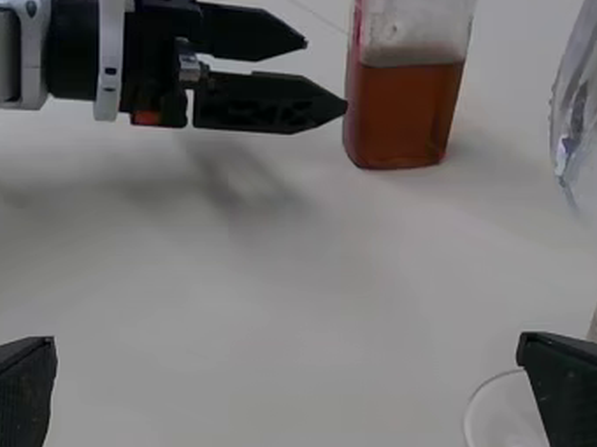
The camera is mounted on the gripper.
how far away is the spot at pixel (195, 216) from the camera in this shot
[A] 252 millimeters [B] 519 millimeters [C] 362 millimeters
C

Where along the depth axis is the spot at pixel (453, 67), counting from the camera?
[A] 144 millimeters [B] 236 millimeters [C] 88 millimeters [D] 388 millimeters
D

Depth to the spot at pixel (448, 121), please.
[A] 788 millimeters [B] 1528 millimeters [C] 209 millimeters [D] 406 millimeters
D

